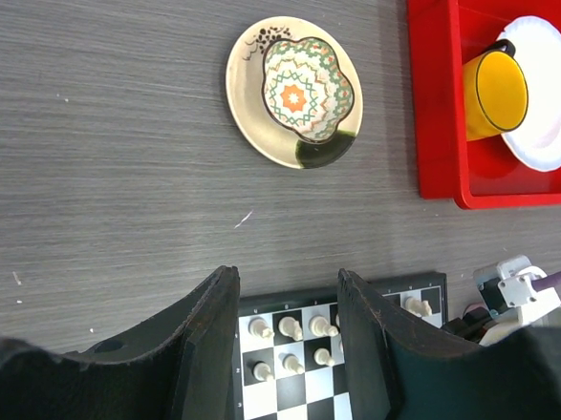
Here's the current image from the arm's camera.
left or right of the gripper, the cream saucer seen at (276, 142)?
Answer: left
The patterned dish seen at (308, 94) is on the left or the right of the end effector?
Answer: right
Looking at the image, how far left or right of the fingertips is the board seen at (295, 415)? A rough figure will do.
Answer: right: 4 millimetres
Robot, how far are your fingertips from the small pawn seen at (289, 326)? A rough figure will do.
Answer: 215 millimetres
